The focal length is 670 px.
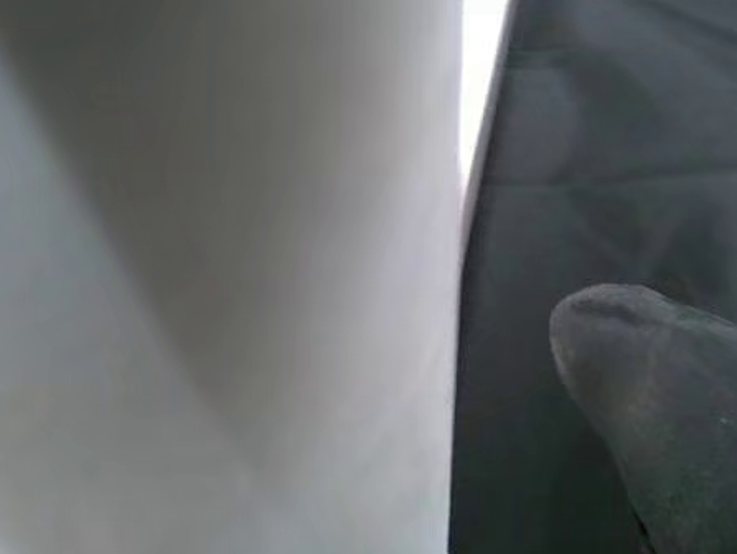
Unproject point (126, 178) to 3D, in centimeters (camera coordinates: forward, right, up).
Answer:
(7.9, -3.0, 1.2)

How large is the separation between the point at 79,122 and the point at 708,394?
79 mm

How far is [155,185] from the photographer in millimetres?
83

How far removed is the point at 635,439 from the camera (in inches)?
3.23

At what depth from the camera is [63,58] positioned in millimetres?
75

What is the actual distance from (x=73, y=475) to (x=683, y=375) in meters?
0.076

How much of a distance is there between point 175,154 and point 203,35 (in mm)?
20

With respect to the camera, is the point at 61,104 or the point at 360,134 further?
the point at 360,134

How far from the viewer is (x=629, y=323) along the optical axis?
3.85 inches

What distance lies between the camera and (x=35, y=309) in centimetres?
9.2

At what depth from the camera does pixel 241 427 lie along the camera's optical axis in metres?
0.105

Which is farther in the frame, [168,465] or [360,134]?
[360,134]

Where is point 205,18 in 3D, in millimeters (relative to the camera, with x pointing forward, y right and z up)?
(94, -24, 38)

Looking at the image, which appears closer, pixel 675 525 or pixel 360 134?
pixel 675 525

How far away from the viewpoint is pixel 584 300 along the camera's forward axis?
146 mm

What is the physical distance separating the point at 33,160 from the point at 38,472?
4.3 centimetres

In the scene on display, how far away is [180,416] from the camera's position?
0.301 ft

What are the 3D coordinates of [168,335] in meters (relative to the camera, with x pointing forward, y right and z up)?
(0.090, -0.027, -0.008)

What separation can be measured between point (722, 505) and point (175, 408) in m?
0.066

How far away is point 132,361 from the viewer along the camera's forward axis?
86mm
